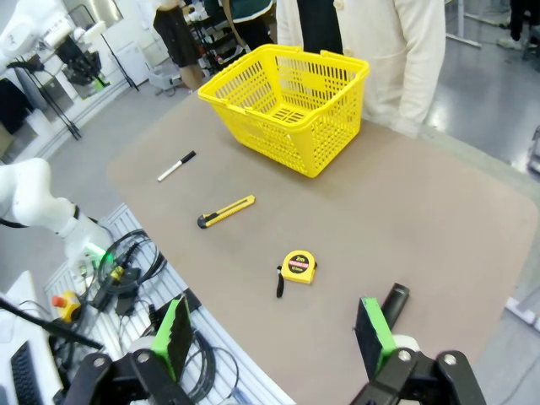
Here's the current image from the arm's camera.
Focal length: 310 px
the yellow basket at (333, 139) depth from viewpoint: 632 mm.
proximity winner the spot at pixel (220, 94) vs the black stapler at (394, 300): The black stapler at (394, 300).
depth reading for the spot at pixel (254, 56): 758 mm.
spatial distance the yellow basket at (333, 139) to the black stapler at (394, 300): 355 mm.
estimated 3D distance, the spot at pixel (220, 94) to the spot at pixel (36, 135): 4243 mm.
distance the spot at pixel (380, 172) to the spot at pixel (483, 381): 1167 mm.
